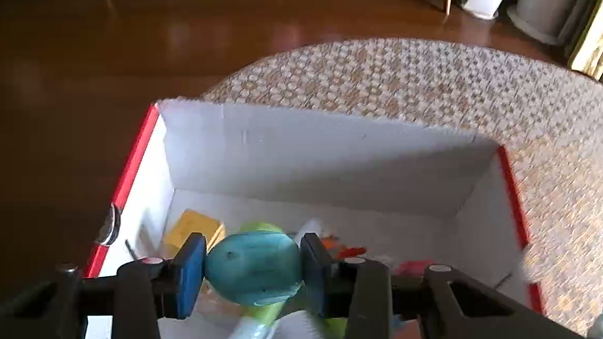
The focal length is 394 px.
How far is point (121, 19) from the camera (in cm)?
152.5
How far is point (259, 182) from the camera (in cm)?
33.9
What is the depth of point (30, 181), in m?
1.01
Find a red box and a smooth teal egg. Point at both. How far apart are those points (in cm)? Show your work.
Red box: pixel (511, 190), depth ≈ 23.9 cm
Smooth teal egg: pixel (253, 267), depth ≈ 13.6 cm
Difference in the image plane ≈ 18.8 cm
Depth difference = 23.9 - 13.6 = 10.3 cm
Straight-line distance = √(difference in the image plane² + depth difference²) = √(18.8² + 10.3²) = 21.4 cm
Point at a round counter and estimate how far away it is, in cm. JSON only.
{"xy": [440, 82], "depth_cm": 48.1}
